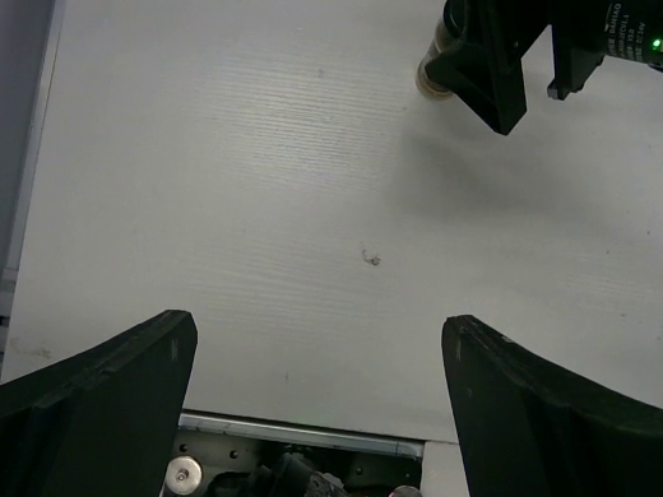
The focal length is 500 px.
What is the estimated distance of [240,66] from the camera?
0.414m

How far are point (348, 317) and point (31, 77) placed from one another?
33.3 cm

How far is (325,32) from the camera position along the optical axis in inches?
16.46

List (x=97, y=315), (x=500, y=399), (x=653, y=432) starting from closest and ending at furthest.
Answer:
(x=653, y=432)
(x=500, y=399)
(x=97, y=315)

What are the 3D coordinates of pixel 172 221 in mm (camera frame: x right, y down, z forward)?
(-128, -22, 403)

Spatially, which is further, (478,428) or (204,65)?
(204,65)

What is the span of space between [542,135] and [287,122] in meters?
0.211

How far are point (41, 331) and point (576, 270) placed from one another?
43.7 centimetres

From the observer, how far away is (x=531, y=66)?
41.8 cm

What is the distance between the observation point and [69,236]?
0.402m

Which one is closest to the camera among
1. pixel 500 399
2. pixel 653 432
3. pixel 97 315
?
pixel 653 432

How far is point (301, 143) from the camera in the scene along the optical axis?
0.410 metres

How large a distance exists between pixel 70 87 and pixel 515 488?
442 millimetres

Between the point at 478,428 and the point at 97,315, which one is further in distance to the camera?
the point at 97,315

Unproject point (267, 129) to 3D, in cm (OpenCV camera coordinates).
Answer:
(-5.2, -9.7, 41.0)

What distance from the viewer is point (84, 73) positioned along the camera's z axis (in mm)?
412

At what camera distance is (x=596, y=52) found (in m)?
0.252

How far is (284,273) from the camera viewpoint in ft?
1.317

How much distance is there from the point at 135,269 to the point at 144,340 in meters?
0.311

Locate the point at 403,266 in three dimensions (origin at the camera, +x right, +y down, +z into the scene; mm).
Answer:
(58, 15, 403)

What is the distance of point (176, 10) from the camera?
16.45 inches

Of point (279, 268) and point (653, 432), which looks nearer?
point (653, 432)

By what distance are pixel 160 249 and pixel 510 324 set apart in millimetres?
290
